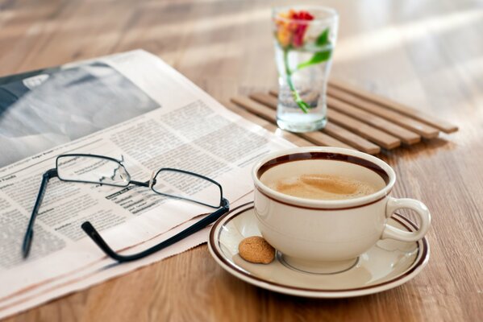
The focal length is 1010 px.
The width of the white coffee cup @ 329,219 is 0.08 meters.
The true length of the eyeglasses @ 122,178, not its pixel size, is 0.15 meters.
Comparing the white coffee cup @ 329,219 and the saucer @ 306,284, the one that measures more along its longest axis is the saucer.
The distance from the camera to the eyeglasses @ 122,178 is 0.81 meters.
